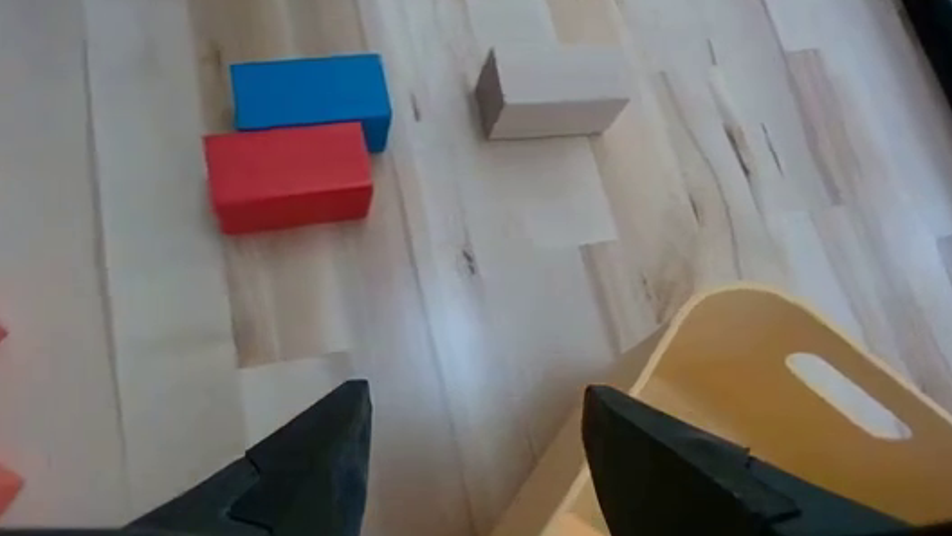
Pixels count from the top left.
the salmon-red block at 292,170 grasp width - 3.8 centimeters
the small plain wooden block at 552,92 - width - 3.8 centimeters
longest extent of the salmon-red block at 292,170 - 6.0 centimeters
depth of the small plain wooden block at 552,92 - 24.9 centimeters
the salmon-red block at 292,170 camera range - 21.9 centimeters
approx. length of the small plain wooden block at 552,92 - 6.7 centimeters
